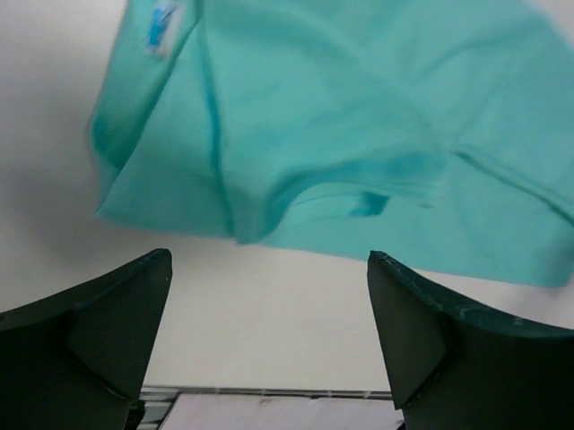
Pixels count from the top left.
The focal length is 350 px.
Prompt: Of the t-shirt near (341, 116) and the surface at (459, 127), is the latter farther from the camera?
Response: yes

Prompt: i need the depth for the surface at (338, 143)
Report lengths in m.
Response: 0.246m

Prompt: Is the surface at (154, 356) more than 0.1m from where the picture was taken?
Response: yes

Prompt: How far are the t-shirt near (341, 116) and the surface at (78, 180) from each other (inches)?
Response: 6.5in

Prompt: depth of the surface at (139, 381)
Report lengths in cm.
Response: 12.0cm

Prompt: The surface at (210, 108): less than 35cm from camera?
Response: yes

